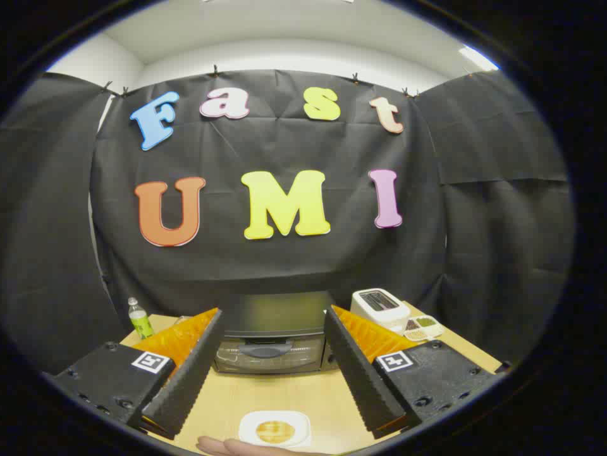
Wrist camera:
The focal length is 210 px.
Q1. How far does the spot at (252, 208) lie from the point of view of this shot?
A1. Estimated at 79 centimeters.

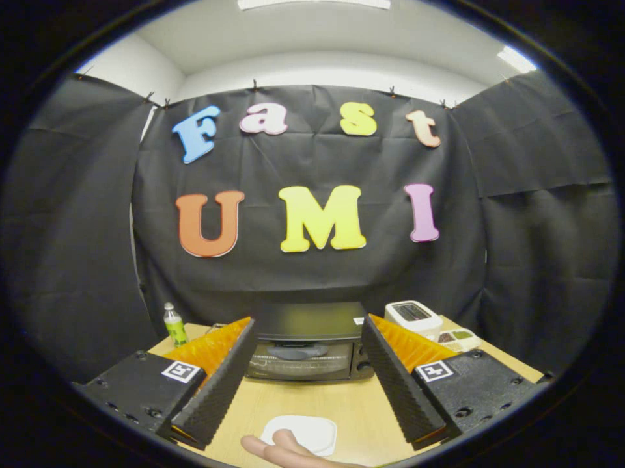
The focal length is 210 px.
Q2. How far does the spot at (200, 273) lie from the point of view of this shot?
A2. Estimated at 78 centimeters.

